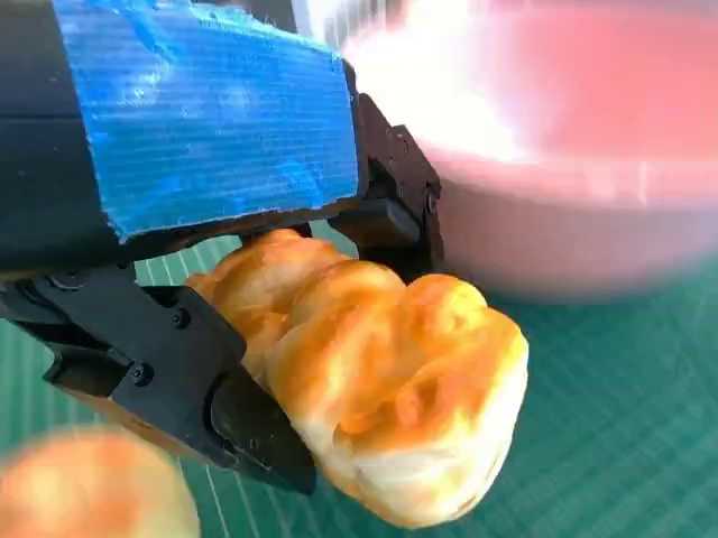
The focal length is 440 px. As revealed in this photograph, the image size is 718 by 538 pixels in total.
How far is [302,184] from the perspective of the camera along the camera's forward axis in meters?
0.073

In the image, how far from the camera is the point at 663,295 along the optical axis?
0.727 feet

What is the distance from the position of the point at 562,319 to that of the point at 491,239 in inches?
3.40

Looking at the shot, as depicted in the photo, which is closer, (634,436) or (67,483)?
(67,483)

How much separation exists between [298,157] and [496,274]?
127mm

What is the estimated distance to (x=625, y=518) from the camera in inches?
6.05

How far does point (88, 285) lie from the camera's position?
67 millimetres

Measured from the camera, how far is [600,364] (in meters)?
0.197

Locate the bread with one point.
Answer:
(383, 371)

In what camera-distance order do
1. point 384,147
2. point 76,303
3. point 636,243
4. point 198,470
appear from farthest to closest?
point 198,470 > point 636,243 > point 384,147 > point 76,303

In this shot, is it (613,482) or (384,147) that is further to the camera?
(613,482)

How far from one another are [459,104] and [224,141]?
244 millimetres

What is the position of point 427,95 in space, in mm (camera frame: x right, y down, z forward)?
(42, -106, 263)

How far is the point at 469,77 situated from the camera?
272mm

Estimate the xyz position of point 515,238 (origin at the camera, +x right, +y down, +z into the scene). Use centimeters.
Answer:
(5.5, -1.2, 15.3)

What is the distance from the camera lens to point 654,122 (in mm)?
241

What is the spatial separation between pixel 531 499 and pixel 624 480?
3.6 cm

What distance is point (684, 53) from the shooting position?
0.223m
